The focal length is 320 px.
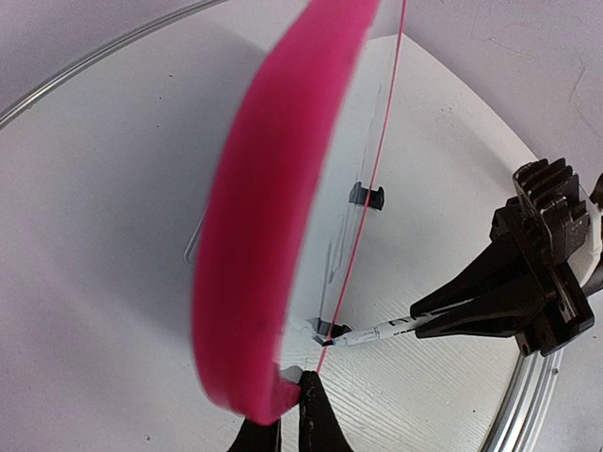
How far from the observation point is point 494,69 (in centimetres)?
52.1

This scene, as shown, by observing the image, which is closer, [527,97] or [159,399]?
[159,399]

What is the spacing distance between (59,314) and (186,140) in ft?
0.732

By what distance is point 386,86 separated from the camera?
472 mm

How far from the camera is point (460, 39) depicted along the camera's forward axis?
0.527m

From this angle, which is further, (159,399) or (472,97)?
(472,97)

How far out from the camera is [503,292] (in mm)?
158

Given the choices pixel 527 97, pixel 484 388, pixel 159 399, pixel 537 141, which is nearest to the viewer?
pixel 159 399

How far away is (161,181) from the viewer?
0.309 m

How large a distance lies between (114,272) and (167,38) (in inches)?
13.53

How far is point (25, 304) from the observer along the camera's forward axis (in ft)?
0.725

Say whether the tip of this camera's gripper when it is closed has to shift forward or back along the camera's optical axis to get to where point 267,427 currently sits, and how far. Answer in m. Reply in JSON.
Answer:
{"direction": "back", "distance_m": 0.031}

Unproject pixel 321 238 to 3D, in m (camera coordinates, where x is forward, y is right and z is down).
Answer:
(0.326, 0.029, 0.019)

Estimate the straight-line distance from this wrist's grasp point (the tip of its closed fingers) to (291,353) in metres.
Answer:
0.197

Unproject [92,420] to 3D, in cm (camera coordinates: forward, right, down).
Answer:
(20.3, -17.5, 17.4)

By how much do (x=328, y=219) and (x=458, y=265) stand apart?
18.7cm

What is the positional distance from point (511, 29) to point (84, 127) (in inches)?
28.43

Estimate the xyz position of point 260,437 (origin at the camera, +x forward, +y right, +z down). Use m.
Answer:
(0.059, -0.007, 0.048)

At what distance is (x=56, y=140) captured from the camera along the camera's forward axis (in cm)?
29.0

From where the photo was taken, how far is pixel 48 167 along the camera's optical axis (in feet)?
0.908

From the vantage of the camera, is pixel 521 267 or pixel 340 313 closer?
pixel 521 267

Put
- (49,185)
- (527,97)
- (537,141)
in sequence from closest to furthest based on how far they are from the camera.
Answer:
1. (49,185)
2. (527,97)
3. (537,141)

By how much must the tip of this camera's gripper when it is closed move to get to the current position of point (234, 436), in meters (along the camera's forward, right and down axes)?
(0.141, -0.052, 0.138)

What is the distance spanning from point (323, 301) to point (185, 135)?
0.765ft

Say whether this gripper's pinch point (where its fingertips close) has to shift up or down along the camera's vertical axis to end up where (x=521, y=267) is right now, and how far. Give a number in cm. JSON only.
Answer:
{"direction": "up", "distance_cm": 2.2}

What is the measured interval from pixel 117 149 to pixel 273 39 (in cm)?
29.9

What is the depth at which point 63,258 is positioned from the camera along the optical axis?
0.250 meters
